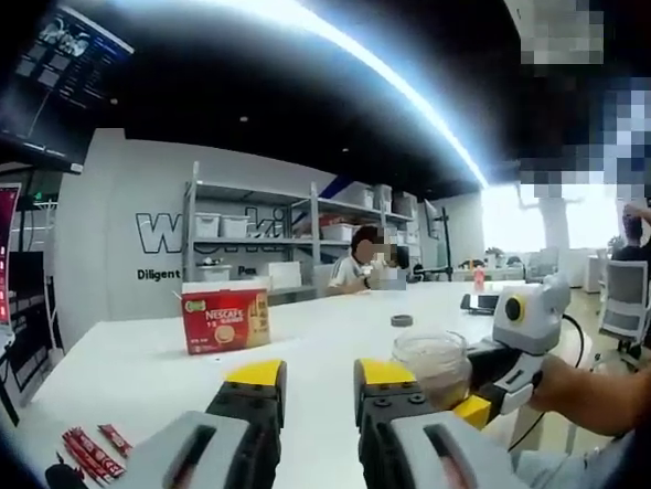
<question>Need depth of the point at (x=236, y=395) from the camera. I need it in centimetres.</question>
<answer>about 7.5 centimetres</answer>
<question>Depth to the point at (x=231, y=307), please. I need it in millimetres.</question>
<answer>about 573 millimetres</answer>
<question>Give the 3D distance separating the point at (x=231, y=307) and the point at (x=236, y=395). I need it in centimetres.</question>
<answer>about 55.4 centimetres</answer>
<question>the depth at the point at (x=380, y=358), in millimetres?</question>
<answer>about 491 millimetres</answer>
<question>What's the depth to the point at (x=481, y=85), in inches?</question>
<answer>about 71.8 inches</answer>
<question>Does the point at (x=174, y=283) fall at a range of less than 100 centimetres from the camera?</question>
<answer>no</answer>
